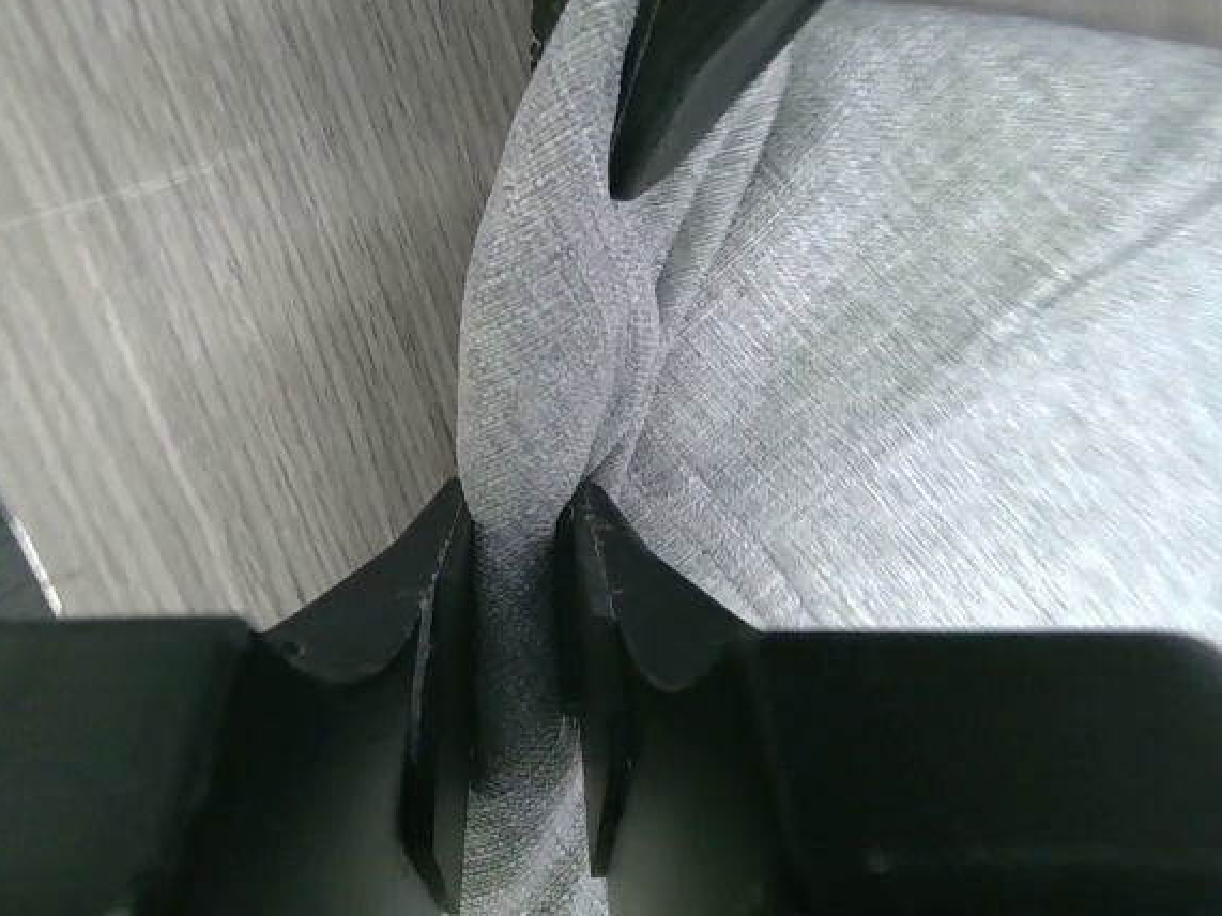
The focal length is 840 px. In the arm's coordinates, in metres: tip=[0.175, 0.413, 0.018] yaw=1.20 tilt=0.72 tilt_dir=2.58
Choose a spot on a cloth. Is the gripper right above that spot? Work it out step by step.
Cloth: at (887, 364)
Where the gripper would land: (524, 502)
Error right in the image ≈ 0.070 m
Error up in the image ≈ 0.023 m
Image right, in the arm's axes = (cos(yaw), sin(yaw)) = (cos(1.20), sin(1.20)) = (0.362, 0.932)
Image up, in the arm's axes = (-sin(yaw), cos(yaw)) = (-0.932, 0.362)
Move = error right * image right + error up * image up = 0.070 * (0.362, 0.932) + 0.023 * (-0.932, 0.362) = (0.004, 0.074) m
New position = tip + move = (0.175, 0.413) + (0.004, 0.074) = (0.179, 0.487) m
Length of the move = sqrt(0.004^2 + 0.074^2) = 0.074 m
Lined up (within 0.02 m)? 0.074 >= 0.02, so no
